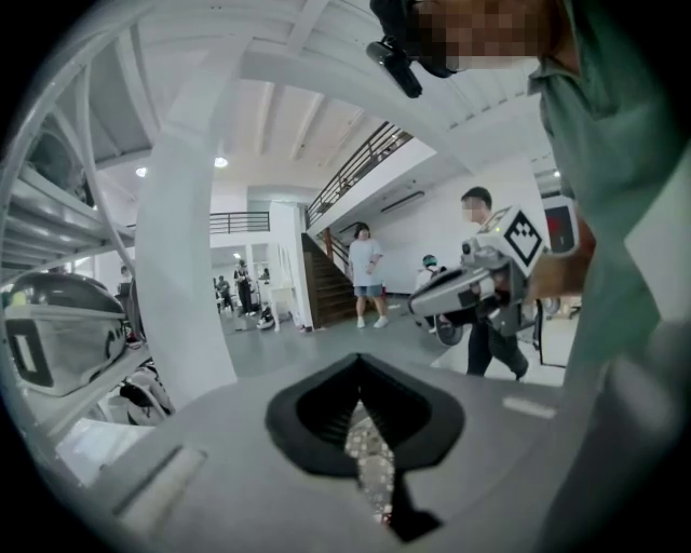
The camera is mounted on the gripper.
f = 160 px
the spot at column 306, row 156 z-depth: 5.07 m.
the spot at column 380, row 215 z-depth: 4.21 m.
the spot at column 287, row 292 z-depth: 2.79 m.
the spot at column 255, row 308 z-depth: 3.89 m.
